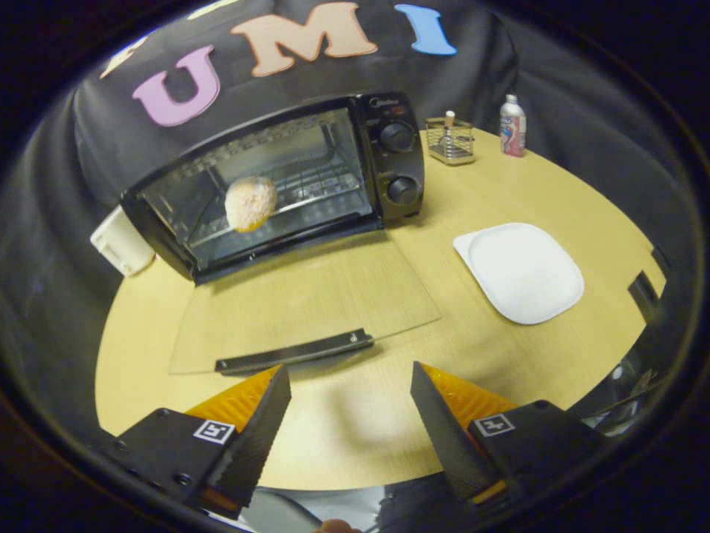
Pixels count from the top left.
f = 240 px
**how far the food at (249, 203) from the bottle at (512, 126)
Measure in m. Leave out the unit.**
0.576

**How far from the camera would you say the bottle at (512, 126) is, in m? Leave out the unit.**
0.370

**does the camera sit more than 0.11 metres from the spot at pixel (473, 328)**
Yes.

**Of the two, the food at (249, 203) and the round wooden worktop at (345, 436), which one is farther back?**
food

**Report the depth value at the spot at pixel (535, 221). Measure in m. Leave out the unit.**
0.288

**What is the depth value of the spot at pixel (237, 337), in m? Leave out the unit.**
0.251

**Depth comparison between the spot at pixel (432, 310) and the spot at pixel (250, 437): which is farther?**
spot at pixel (432, 310)

